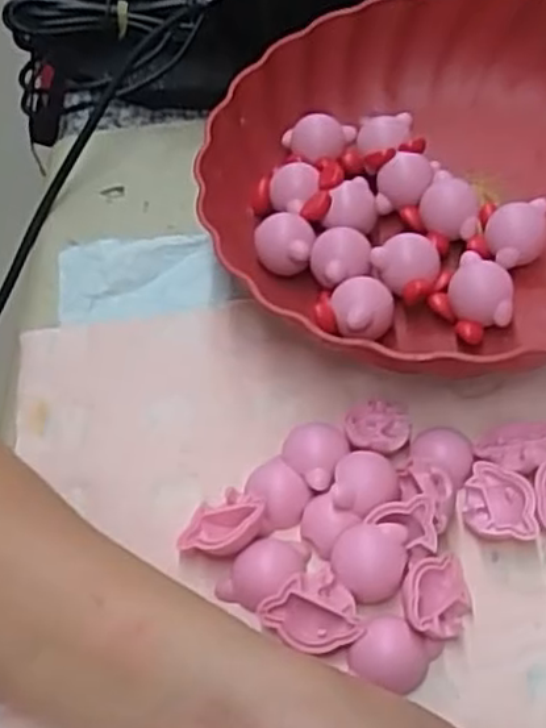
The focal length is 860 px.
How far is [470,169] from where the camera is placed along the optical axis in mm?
465

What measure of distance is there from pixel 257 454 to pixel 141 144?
0.754ft

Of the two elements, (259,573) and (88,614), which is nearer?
(88,614)

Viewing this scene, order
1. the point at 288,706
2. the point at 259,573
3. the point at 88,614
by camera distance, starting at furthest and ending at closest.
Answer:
the point at 259,573, the point at 88,614, the point at 288,706

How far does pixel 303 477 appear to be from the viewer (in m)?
0.345

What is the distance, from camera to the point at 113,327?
1.371 feet

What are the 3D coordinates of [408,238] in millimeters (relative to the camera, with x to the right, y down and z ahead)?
(64, -59, 401)

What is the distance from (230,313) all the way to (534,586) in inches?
7.42

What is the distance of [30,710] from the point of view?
299mm

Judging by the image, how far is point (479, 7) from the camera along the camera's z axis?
0.480 m

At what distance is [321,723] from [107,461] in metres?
0.169

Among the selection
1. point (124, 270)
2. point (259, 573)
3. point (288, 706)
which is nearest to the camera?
point (288, 706)

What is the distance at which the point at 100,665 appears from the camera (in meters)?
0.269

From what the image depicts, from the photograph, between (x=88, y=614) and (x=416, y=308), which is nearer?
(x=88, y=614)

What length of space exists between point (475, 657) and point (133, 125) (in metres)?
0.359

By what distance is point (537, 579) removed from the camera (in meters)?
0.325

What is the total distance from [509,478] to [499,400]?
47mm

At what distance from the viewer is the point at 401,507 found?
0.324 metres

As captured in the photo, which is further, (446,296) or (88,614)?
(446,296)

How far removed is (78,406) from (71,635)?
0.135 m

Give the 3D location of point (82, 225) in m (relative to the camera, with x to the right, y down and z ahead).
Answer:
(-0.098, -0.072, 0.463)

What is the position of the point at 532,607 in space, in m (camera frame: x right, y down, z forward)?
(0.100, 0.094, 0.319)

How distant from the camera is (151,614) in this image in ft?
0.883
